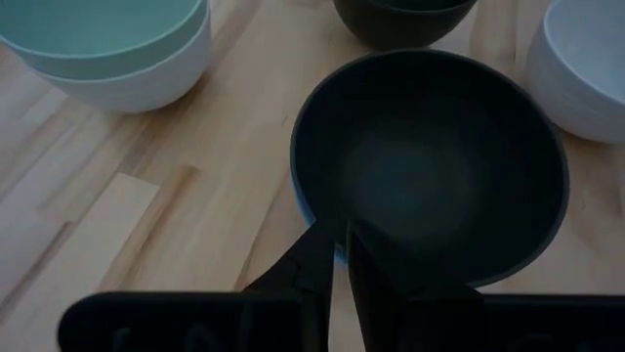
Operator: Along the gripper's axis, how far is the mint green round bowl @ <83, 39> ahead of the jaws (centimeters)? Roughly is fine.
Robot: Close to 21 cm.
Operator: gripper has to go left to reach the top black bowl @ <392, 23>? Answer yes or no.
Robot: No.
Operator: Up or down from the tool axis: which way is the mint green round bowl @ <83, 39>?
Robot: In the gripper's own frame, pointing straight at the mint green round bowl @ <83, 39> requires the gripper to move up.
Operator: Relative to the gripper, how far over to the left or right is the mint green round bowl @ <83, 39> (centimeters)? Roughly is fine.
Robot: 22 cm to the left to line up with the mint green round bowl @ <83, 39>.
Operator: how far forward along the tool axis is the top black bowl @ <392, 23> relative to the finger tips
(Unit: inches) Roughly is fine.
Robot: 8 in forward.
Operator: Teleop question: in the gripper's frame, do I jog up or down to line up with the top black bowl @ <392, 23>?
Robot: For pointing at the top black bowl @ <392, 23>, the required vertical shift in the gripper's own frame is up.
